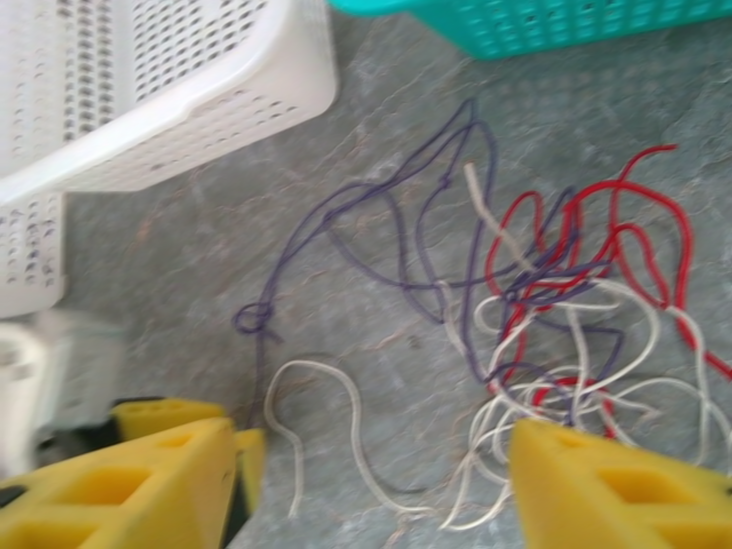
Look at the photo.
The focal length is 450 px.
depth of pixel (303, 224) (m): 0.282
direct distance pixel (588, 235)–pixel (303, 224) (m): 0.162
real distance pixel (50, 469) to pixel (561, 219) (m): 0.212
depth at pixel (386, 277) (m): 0.253
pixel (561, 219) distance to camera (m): 0.216
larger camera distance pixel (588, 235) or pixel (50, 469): pixel (588, 235)
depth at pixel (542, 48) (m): 0.221
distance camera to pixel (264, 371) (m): 0.282
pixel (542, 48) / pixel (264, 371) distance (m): 0.239
